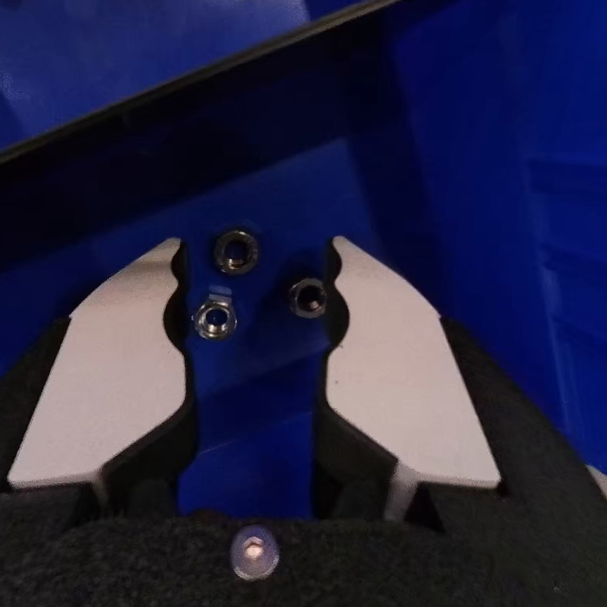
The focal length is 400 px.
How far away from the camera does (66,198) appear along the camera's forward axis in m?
0.133

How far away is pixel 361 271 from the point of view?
110 millimetres

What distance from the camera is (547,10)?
8.3cm

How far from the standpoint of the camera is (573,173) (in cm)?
9.7

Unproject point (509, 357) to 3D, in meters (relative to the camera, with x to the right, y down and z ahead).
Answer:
(0.073, 0.018, 0.156)

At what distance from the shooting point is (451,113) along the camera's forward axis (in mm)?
124

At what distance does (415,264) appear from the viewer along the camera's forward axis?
16.7cm

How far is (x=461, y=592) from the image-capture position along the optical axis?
0.167 feet

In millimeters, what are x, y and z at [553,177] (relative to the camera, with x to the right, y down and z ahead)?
(59, -31, 102)

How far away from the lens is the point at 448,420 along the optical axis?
0.074 m

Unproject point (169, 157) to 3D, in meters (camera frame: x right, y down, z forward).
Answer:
(-0.048, -0.052, 0.134)

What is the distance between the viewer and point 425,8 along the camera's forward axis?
0.111m
